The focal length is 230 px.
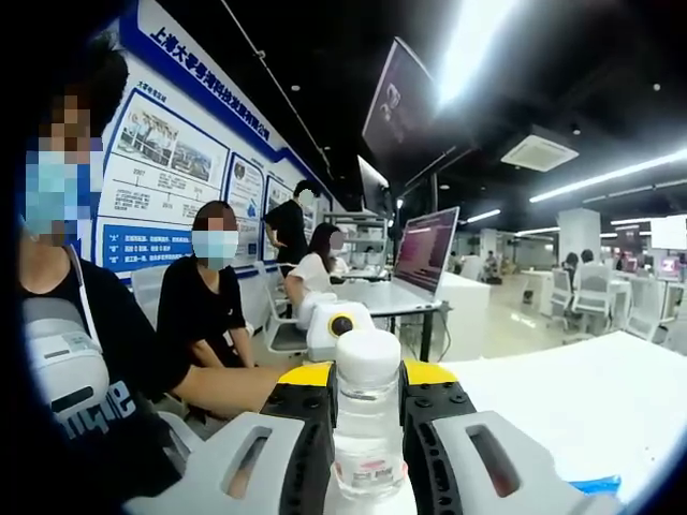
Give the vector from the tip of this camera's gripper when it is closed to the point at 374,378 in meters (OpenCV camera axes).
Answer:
(-0.008, 0.001, -0.027)

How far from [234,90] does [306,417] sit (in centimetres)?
240.2

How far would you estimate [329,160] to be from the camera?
3.928 metres

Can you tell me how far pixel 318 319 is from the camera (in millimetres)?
239

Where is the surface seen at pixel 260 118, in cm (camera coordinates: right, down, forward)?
(-117.5, -158.0, 195.6)

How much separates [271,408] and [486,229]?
5.440 metres

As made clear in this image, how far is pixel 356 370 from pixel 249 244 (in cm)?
236.2

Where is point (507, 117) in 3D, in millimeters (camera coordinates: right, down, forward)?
(1615, -1666, 1876)

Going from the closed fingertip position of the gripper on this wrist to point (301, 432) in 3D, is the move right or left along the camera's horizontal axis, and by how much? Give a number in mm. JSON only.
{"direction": "left", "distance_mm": 31}

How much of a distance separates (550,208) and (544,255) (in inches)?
42.09

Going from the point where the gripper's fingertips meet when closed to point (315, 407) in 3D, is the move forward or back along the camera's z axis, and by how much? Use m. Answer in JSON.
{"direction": "back", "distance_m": 0.058}

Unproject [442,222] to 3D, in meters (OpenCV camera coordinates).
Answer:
(0.199, -0.103, 0.574)

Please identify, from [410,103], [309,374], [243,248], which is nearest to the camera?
[309,374]

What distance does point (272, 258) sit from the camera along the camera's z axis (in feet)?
8.735

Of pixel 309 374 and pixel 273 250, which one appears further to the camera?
pixel 273 250

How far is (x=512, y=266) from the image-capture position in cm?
434.5

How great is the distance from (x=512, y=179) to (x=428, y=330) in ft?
13.748

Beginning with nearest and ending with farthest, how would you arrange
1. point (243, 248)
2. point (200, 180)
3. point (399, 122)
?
point (399, 122), point (200, 180), point (243, 248)

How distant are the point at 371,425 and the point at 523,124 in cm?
308.2

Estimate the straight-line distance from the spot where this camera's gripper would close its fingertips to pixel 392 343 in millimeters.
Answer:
23

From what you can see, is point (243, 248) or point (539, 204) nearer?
point (243, 248)

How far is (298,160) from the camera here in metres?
3.206

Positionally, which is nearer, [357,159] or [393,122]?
[393,122]

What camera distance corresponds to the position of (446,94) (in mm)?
374

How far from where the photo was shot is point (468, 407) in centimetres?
6.3

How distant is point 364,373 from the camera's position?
10.1 centimetres

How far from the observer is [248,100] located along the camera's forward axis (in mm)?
1649
